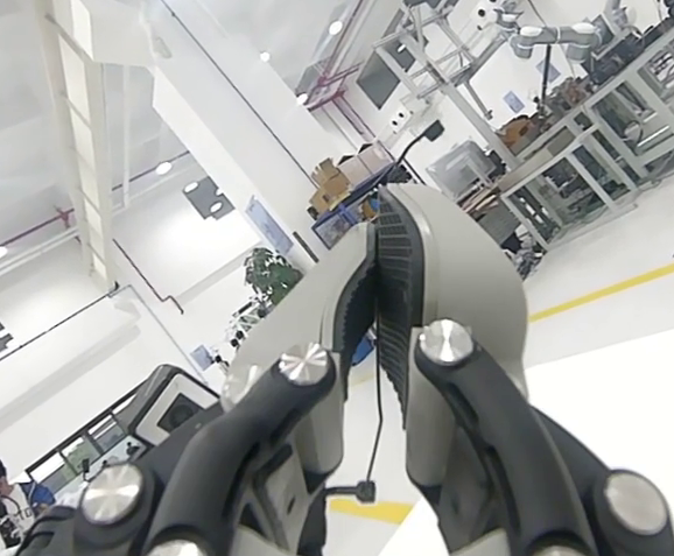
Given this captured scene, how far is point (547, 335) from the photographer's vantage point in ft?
9.36

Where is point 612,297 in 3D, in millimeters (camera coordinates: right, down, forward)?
(1445, 90, 2621)

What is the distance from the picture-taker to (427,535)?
608 mm

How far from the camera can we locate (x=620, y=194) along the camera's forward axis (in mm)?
3915

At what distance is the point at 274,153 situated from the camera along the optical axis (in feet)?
20.77

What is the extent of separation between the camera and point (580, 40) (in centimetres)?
345.1

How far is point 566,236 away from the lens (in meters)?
4.20

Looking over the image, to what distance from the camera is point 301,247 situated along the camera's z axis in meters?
6.13

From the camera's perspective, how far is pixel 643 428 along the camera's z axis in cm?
47.3

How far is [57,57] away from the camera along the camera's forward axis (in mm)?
7863
